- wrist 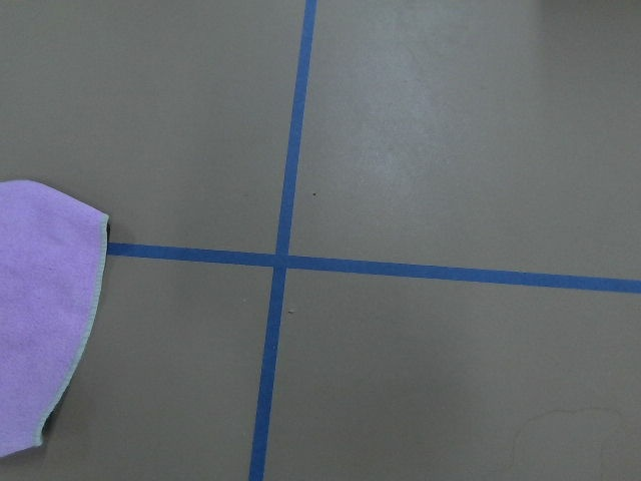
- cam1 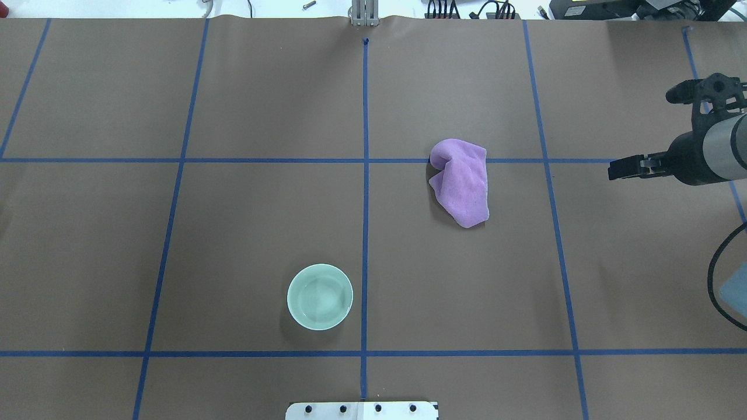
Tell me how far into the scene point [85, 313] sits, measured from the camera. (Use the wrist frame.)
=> 13.4 inches.
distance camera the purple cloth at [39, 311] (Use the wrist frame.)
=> 13.1 inches.
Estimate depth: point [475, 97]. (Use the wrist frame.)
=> 15.4 inches.
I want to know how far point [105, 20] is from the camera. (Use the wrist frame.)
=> 16.5 inches.
